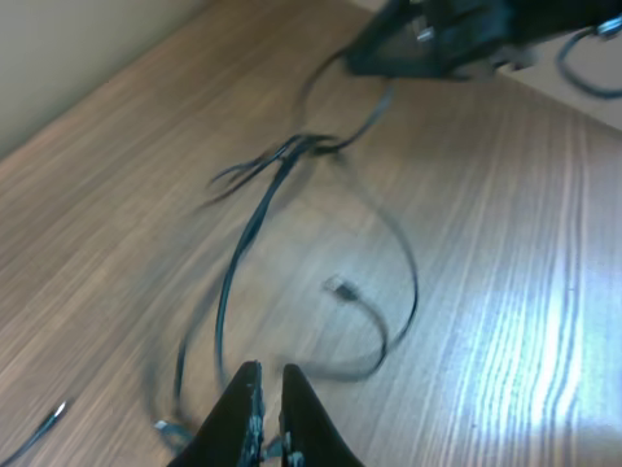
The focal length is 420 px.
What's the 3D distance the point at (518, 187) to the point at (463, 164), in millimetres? Looks like 85 millimetres.
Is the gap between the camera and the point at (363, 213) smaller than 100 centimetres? Yep
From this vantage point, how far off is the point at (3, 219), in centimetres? It's roughly 38.8 centimetres from the lens.
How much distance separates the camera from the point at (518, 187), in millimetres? Somewhere near 618 millimetres.
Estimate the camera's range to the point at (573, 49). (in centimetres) About 71.8 centimetres.
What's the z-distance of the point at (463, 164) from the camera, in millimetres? 615 millimetres.
